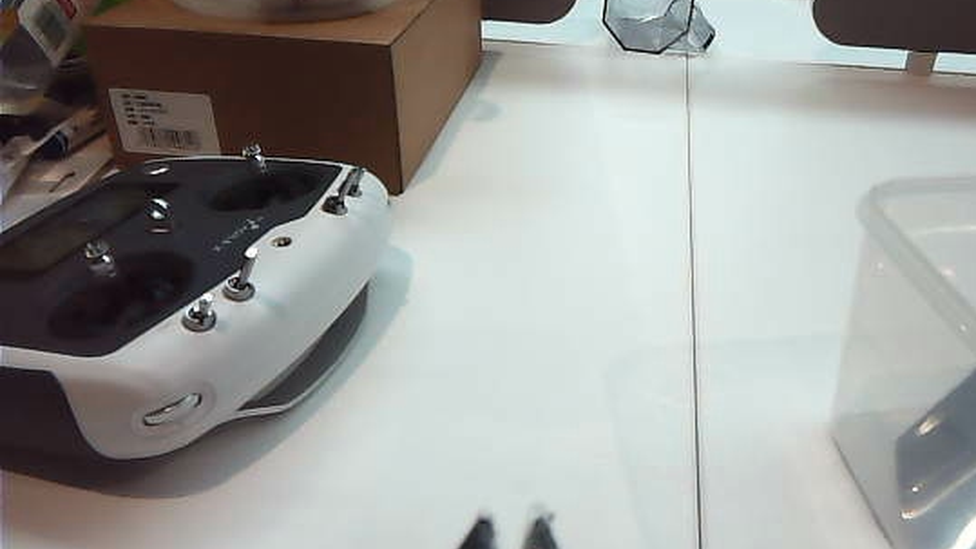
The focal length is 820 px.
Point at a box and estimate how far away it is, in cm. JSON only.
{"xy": [359, 91], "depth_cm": 45.7}
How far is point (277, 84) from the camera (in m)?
0.459
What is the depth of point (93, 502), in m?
0.286
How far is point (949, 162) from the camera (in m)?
0.567
